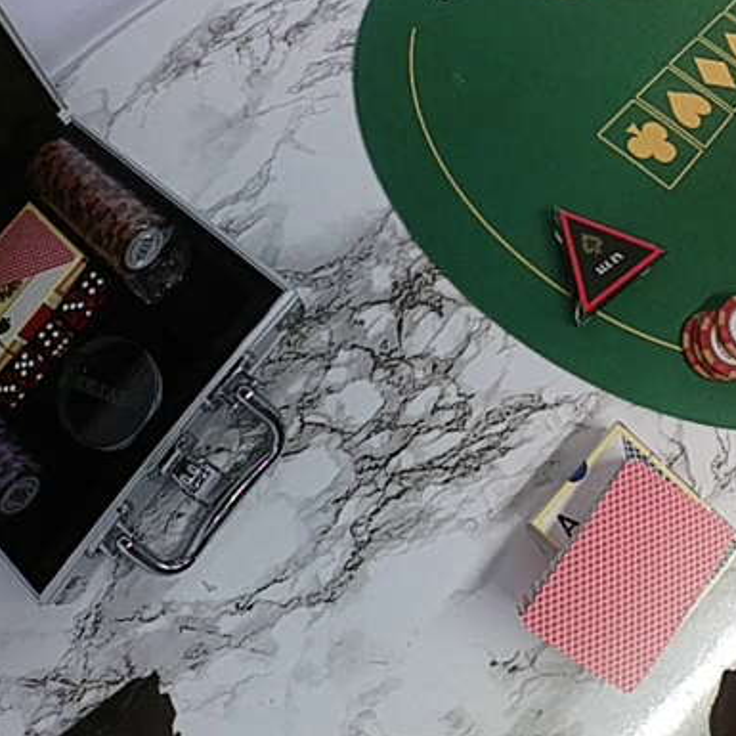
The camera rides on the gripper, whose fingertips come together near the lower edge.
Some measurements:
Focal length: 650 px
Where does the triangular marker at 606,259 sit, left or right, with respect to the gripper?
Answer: right
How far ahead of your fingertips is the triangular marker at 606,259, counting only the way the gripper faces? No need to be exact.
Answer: 27cm
